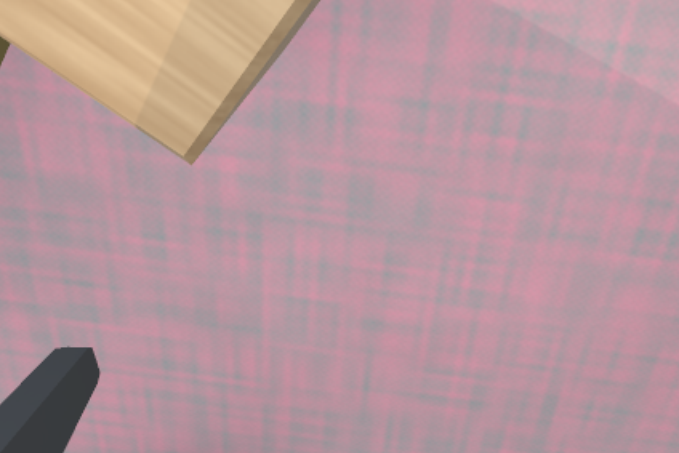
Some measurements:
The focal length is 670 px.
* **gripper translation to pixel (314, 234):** Left: 22 mm, up: 2 mm, forward: 31 mm.
